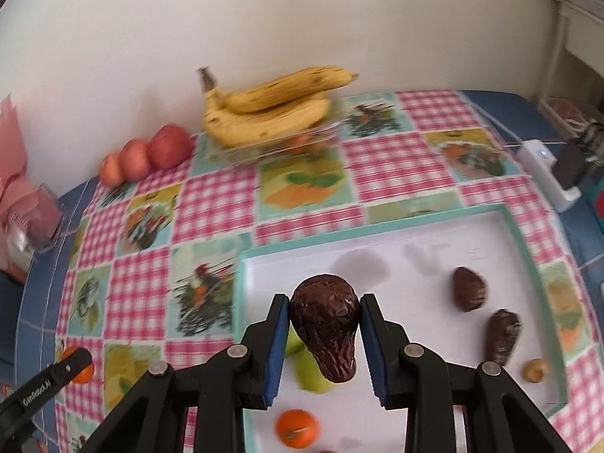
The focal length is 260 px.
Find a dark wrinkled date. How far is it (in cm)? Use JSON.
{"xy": [323, 304], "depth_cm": 10.6}
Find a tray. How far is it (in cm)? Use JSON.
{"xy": [405, 261], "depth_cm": 24.8}
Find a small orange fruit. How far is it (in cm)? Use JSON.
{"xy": [297, 430], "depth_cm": 15.7}
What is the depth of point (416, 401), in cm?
5.4
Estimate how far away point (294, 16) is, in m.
0.294
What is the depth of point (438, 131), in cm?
34.8
